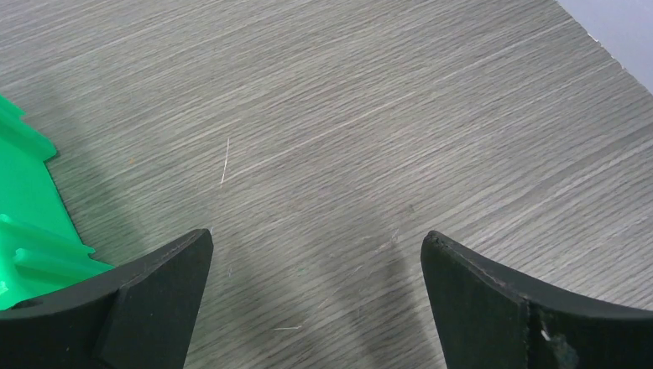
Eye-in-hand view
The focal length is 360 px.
Question: What's the camera's distance to the green bin @ (2, 215) (centimetres)?
Answer: about 11.4 cm

Question: Camera distance of the spot at (253, 12) (centimetres)?
Answer: about 24.5 cm

Question: depth from camera for the spot at (420, 222)
Report lengths in centimetres.
Answer: about 18.7 cm

